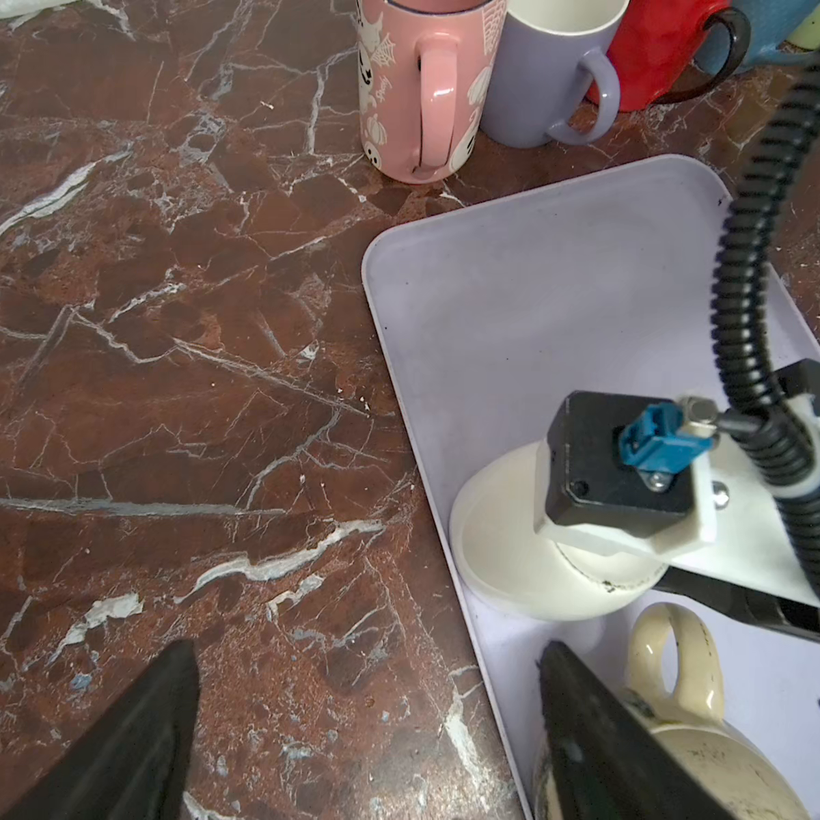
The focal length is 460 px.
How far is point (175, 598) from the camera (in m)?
0.267
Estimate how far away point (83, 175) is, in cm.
34.8
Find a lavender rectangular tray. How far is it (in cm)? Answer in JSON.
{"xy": [538, 294], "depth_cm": 31.8}
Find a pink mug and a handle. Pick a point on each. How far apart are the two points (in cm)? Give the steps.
Pink mug: at (425, 55), depth ≈ 23.5 cm
Handle: at (593, 61), depth ≈ 28.1 cm
Offset across the image ≈ 11.2 cm
Depth offset = 28.1 − 23.5 = 4.6 cm
Total distance = √(offset across the image² + depth offset²) = √(11.2² + 4.6²) = 12.1 cm
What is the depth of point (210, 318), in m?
0.315
